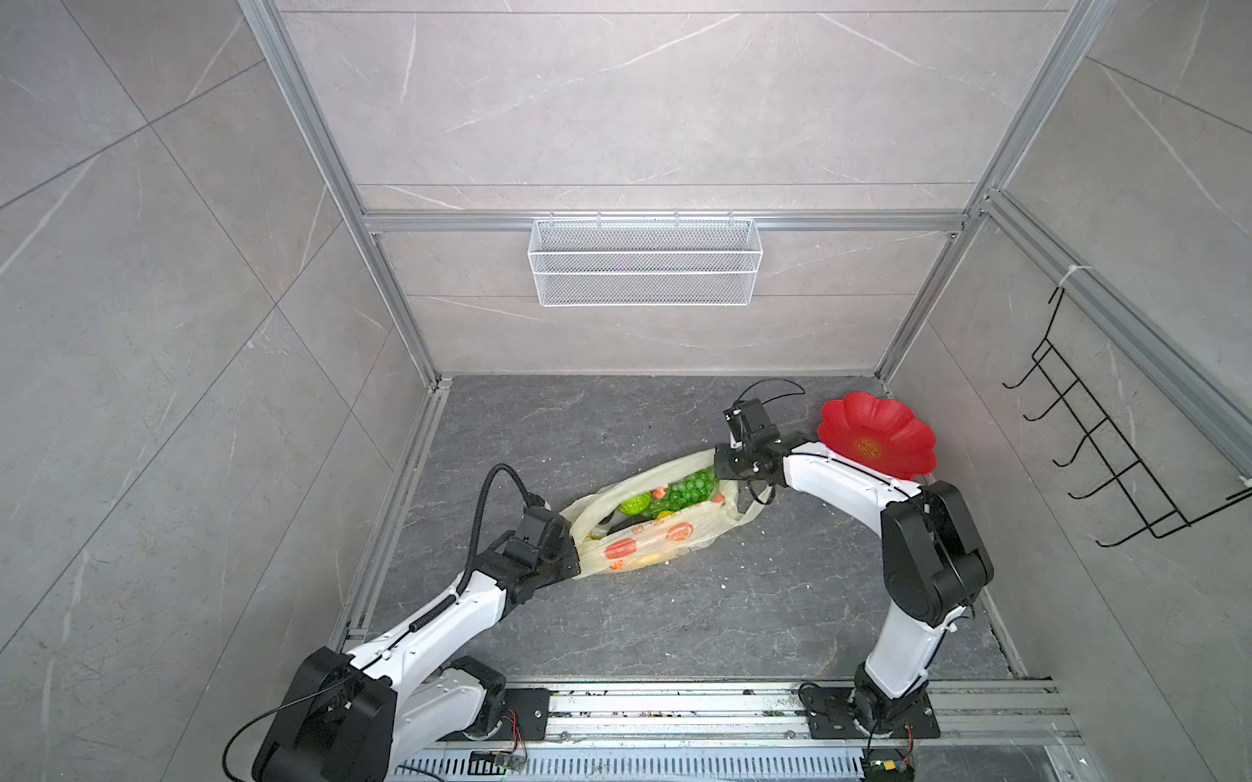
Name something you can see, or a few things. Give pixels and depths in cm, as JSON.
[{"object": "white wire mesh basket", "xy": [587, 268], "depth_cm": 90.1}, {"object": "black wire hook rack", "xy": [1051, 360], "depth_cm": 77.4}]
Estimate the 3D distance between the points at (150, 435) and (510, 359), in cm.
74.1
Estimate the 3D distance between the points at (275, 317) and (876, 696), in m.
1.045
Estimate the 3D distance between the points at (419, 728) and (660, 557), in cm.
46.8
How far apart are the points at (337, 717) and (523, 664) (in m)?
0.377
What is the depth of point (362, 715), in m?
0.402
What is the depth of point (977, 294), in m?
0.956
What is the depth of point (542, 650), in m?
0.813
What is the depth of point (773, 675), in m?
0.791
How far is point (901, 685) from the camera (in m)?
0.615
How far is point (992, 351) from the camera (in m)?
0.918
